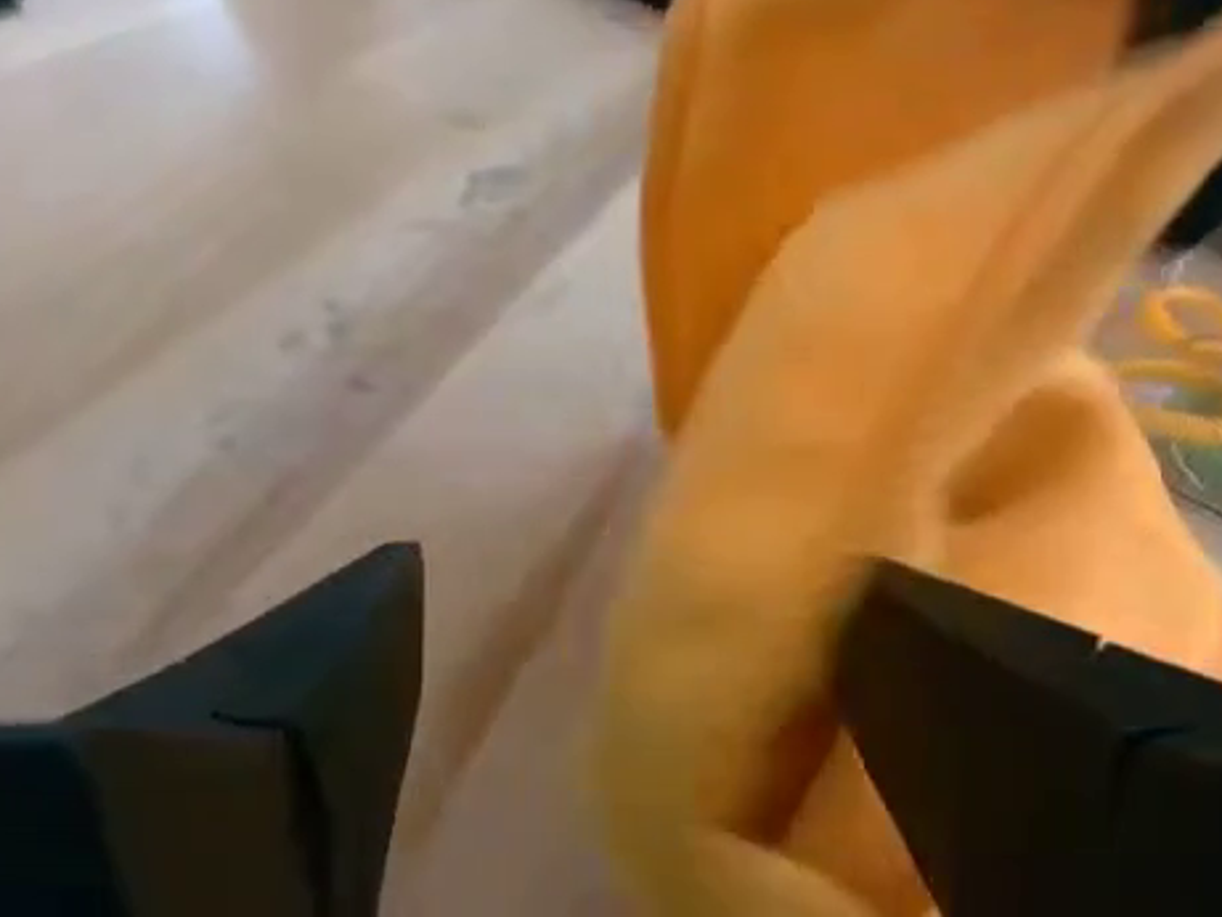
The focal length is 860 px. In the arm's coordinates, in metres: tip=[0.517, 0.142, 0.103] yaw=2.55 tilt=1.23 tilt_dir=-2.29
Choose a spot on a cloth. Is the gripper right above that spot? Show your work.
Cloth: pixel (740, 600)
Spot straight below the gripper: (609, 586)
Offset right in the picture ~ 0.008 m
Offset up in the picture ~ -0.010 m
Picture right, in the arm's axes = (cos(yaw), sin(yaw)) = (cos(2.55), sin(2.55)) = (-0.830, 0.558)
Picture up, in the arm's axes = (-sin(yaw), cos(yaw)) = (-0.558, -0.830)
Move = offset right * picture right + offset up * picture up = 0.008 * (-0.830, 0.558) + (-0.010) * (-0.558, -0.830) = (-0.001, 0.013) m
New position = tip + move = (0.517, 0.142) + (-0.001, 0.013) = (0.516, 0.155) m
Distance to move = sqrt((-0.001)**2 + 0.013**2) = 0.013 m
Lined up (within 0.02 m)? 0.013 < 0.02, so yes
